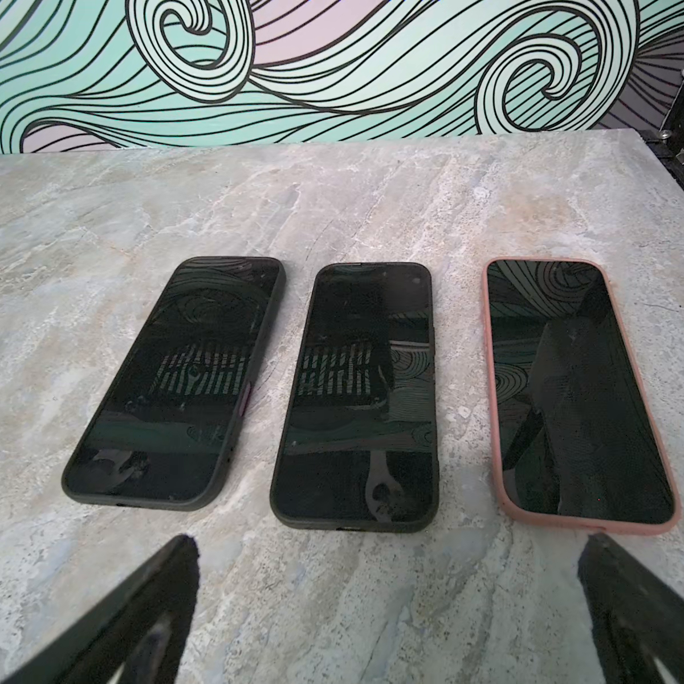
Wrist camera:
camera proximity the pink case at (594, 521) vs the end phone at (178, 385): pink case
